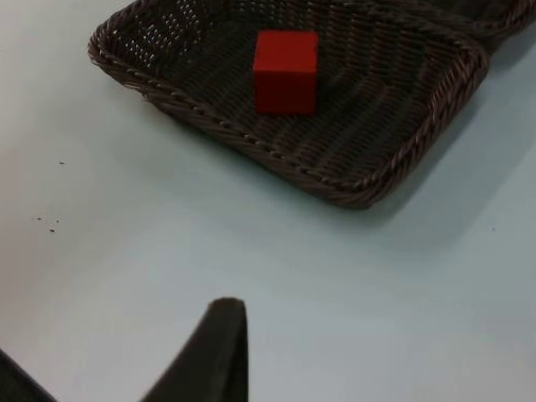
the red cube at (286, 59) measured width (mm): 48
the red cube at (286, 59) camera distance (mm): 512
